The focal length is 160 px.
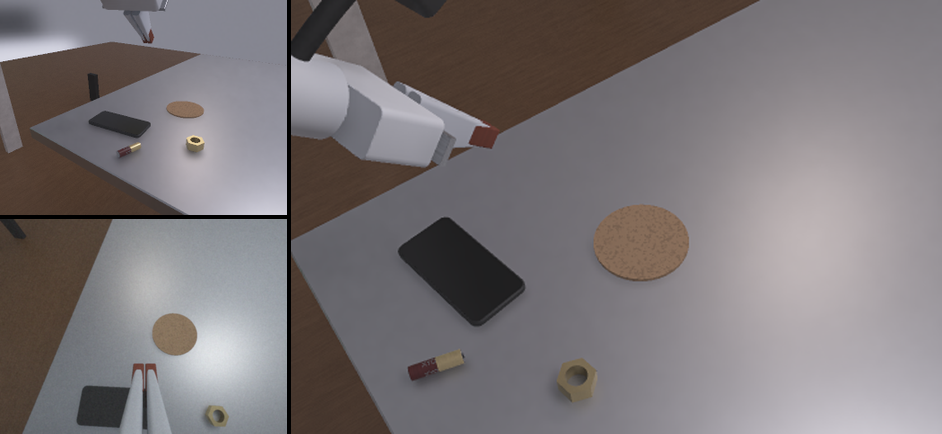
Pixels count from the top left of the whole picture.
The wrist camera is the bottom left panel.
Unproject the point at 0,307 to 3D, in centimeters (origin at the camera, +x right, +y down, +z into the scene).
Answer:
(-120.8, -16.4, 133.6)

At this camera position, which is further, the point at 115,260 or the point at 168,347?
the point at 115,260

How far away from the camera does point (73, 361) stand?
1.120ft

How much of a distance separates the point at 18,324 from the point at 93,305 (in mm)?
1241

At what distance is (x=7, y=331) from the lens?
1.25m

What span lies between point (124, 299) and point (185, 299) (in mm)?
156

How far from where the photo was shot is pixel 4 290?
1.41 m

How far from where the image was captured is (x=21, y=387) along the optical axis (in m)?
1.08

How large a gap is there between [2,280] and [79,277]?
708 mm

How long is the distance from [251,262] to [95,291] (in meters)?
0.44

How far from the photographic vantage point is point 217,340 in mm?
355

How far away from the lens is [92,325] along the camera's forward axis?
37.5 cm

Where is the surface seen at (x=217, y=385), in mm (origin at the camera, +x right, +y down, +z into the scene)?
(148, 118, 317)

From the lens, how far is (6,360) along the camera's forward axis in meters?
1.15

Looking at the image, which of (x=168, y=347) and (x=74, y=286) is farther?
(x=74, y=286)

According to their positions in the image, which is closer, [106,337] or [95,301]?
[106,337]

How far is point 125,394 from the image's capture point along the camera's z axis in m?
0.30

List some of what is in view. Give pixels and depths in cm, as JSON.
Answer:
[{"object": "nut", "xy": [222, 415], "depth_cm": 28.7}, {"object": "phone", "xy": [104, 406], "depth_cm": 29.8}, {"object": "coaster", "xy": [174, 334], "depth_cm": 35.8}]
